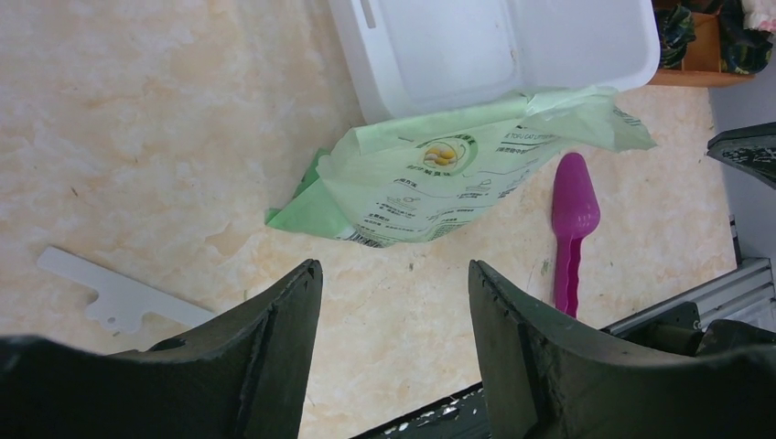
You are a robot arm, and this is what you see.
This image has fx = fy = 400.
Which way is the white litter box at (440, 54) from the gripper, left or right? -> Right
Along the gripper's forward direction, how far do the fingertips have left to the white litter box? Roughly is fine. -> ~378 mm
How far would my fingertips travel in a straight line to get to the magenta scoop? Roughly is fine. -> ~436 mm
